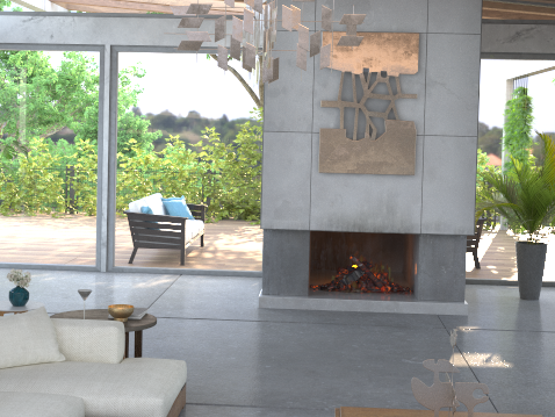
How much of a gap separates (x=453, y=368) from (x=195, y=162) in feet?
25.5

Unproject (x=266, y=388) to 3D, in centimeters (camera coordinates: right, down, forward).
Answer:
(-8, 120, 692)

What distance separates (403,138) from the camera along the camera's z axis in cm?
980

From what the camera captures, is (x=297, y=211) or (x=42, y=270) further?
(x=42, y=270)

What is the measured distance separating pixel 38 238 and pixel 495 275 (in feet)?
17.7

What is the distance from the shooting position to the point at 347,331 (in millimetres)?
8964

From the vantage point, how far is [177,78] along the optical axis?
12.0 meters

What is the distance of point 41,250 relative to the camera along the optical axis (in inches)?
483

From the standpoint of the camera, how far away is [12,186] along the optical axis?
12226mm

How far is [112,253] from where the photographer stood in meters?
12.2

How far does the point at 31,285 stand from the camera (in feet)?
36.2

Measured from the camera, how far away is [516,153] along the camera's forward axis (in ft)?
39.2

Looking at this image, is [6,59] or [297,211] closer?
[297,211]

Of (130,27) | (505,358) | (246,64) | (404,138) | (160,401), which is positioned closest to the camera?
(246,64)

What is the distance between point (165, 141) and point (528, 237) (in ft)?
14.4

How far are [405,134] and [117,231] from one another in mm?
4061

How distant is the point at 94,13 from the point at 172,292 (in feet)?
11.6

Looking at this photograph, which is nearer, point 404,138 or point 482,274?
point 404,138

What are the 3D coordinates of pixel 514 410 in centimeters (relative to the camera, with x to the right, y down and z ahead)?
(149, 127, 656)

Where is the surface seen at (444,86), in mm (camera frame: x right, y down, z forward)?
(1581, -1159, 9790)

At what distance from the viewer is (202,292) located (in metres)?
10.9

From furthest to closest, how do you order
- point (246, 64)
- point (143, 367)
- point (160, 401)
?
point (143, 367) → point (160, 401) → point (246, 64)

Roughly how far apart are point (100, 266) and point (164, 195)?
114 cm
